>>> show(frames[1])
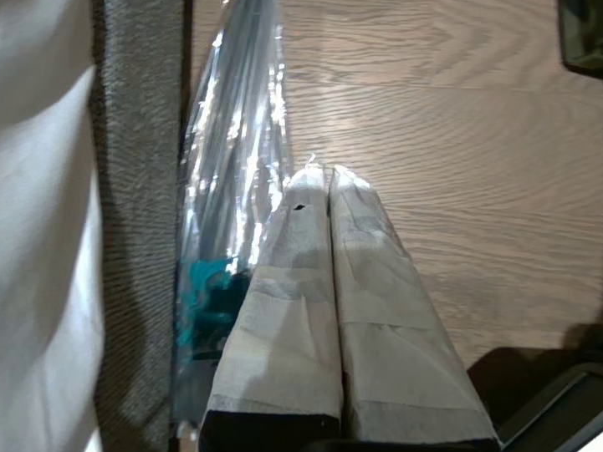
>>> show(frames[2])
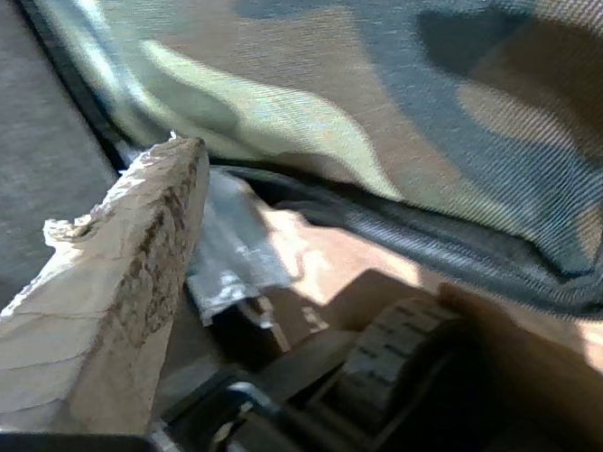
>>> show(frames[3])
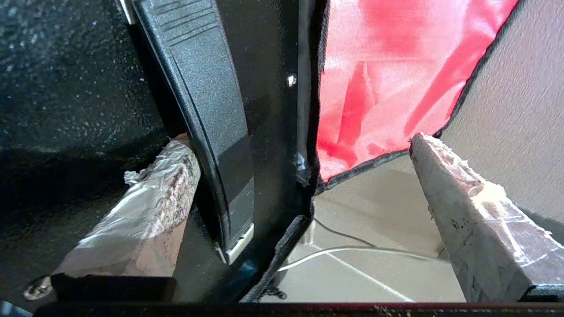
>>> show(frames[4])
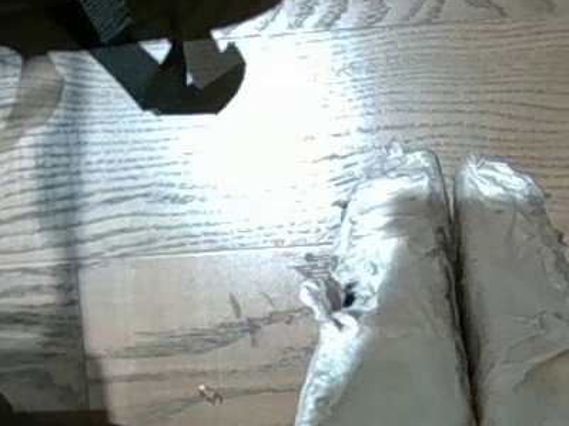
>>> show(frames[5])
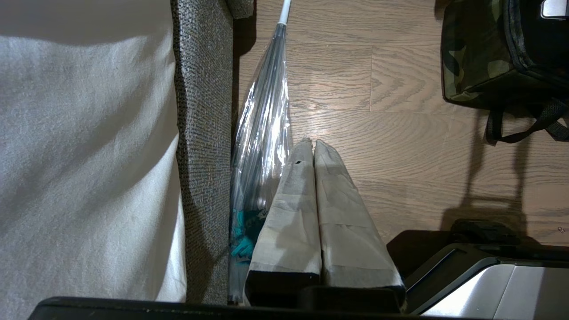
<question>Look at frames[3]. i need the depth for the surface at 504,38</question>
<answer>Approx. 256 mm.</answer>
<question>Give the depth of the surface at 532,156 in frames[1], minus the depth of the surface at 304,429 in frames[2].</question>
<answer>139 mm.</answer>
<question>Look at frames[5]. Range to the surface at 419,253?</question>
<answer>Approx. 576 mm.</answer>
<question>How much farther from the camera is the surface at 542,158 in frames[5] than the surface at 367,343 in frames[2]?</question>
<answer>84 mm.</answer>
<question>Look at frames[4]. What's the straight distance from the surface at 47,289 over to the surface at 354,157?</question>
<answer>Approx. 210 mm.</answer>
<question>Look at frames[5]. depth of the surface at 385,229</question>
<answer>Approx. 575 mm.</answer>
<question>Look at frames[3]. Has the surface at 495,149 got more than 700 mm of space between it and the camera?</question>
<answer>No.</answer>
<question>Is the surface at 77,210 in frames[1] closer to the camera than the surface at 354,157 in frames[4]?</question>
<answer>Yes.</answer>
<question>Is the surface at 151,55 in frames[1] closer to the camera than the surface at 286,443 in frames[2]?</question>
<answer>Yes.</answer>
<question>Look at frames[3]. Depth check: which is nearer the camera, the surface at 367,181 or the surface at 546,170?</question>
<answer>The surface at 546,170.</answer>
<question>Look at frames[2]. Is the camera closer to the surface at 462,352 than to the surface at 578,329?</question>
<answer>No.</answer>
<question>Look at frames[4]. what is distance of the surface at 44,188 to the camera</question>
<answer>Approx. 590 mm.</answer>
